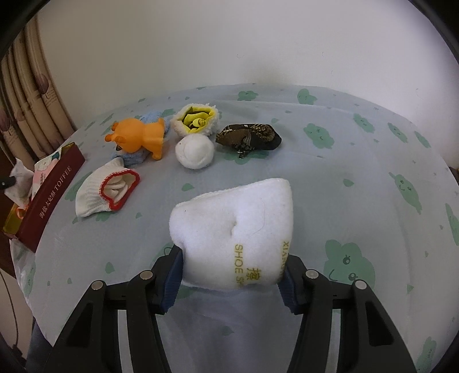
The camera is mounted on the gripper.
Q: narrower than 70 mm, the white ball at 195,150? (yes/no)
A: Yes.
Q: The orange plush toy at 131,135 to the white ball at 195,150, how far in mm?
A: 88 mm.
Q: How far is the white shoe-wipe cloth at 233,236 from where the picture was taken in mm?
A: 96 mm.
